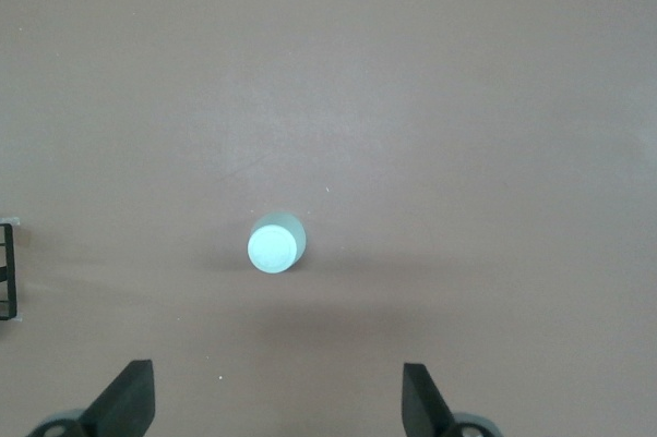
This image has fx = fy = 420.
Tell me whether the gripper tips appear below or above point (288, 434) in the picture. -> above
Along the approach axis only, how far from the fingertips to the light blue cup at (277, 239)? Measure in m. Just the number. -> 0.323
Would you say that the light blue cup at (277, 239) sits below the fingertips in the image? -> no
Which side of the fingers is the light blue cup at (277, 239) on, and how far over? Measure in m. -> left: 0.024
